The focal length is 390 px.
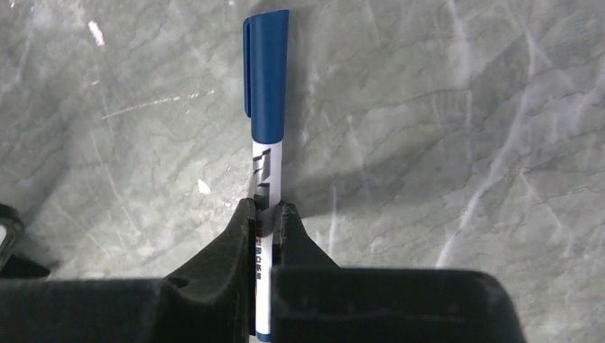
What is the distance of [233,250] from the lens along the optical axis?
0.315 feet

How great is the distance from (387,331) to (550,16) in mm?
111

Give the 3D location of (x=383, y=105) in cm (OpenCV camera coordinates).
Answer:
(2.6, -2.1, 12.7)

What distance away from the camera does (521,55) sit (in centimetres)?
11.4

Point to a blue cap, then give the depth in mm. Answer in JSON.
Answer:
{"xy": [267, 108], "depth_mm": 123}

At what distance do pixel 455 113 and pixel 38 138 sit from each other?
15.9cm

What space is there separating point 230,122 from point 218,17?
0.036 metres

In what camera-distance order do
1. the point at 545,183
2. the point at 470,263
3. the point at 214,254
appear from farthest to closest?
the point at 470,263 > the point at 545,183 > the point at 214,254

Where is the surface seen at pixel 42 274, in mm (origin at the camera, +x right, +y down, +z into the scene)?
(-131, 52, 192)

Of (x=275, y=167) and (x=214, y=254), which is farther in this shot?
(x=275, y=167)

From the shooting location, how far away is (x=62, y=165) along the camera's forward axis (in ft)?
0.521

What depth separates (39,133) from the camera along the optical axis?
15.3 centimetres

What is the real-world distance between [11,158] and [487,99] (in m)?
0.187

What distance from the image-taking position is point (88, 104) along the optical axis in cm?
14.3

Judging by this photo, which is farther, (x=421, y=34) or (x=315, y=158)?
(x=315, y=158)

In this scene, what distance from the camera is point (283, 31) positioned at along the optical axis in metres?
0.114

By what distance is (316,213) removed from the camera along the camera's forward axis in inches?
5.95

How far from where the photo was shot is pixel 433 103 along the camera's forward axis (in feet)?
0.407
